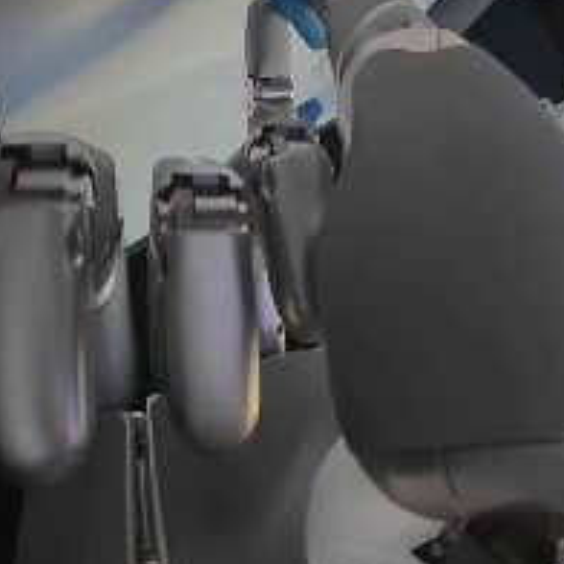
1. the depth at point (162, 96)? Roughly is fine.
0.18 metres.
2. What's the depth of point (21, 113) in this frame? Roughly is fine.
0.12 metres.
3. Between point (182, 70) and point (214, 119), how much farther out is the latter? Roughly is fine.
0.07 metres.
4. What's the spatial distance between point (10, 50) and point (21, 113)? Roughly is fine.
0.03 metres.
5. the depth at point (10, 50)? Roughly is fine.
0.09 metres.
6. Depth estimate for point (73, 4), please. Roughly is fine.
0.10 metres.
